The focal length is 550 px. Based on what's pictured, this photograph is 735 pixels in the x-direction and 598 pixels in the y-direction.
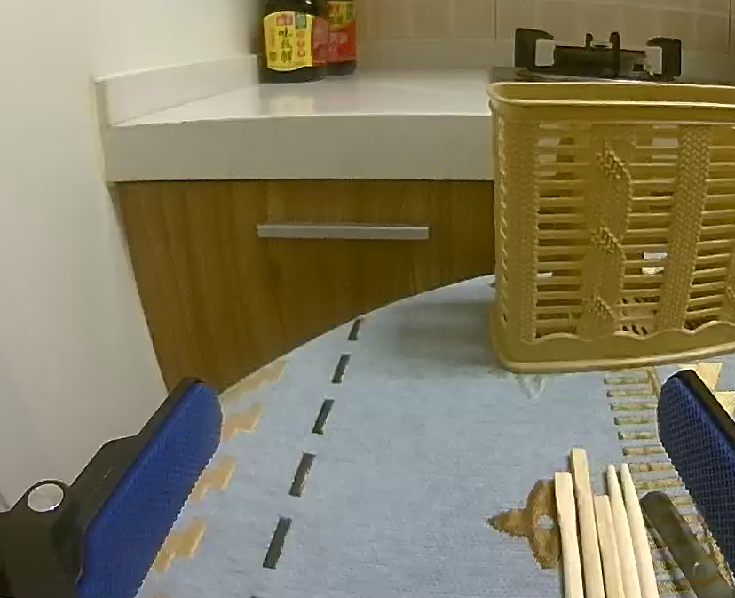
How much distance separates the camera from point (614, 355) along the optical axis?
10.83 inches

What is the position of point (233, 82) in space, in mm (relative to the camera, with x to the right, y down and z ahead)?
(-182, -277, 663)

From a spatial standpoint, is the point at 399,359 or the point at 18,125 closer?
the point at 399,359

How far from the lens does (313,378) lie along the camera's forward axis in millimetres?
300

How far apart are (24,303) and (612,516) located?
405 millimetres

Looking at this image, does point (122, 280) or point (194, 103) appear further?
point (194, 103)

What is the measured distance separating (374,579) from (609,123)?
8.36 inches

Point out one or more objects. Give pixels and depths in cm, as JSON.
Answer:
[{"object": "dark flat handle", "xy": [693, 564], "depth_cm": 16.2}]

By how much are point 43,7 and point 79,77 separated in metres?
0.07

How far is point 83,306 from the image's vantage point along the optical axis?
17.10 inches

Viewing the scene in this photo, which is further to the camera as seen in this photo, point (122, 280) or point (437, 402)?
point (122, 280)

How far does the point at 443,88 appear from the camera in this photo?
1.768 feet

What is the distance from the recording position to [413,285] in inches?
17.69

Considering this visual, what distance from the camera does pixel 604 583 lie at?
165 mm

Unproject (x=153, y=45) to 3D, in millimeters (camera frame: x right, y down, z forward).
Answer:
(-231, -251, 493)

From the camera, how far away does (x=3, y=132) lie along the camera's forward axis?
32.2cm

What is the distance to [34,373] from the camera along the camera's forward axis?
370 mm

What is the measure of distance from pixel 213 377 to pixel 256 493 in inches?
13.52
